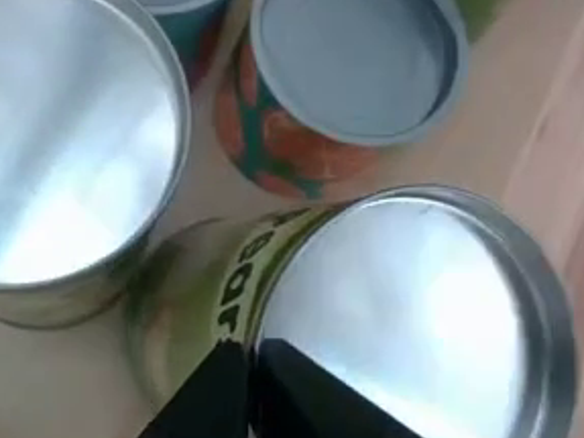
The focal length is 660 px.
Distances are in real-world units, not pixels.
Measured point to point, point (505,288) and point (200,129) are 12.6 centimeters apart.
Point (556,304) appears at a camera distance of 13.7 centimeters.
The estimated depth of point (200,129) from the camera is 22.8 centimeters.
In this image, the depth of point (505,288) is roughly 13.6 centimeters.
The depth of point (442,108) is 18.6 centimeters.
Seen from the camera, point (161,430) lies at a depth of 7.1 centimeters.
Looking through the camera, point (485,320) is about 13.5 centimeters away.
Taking depth into account, point (161,430) and point (556,304) are 9.4 centimeters apart.
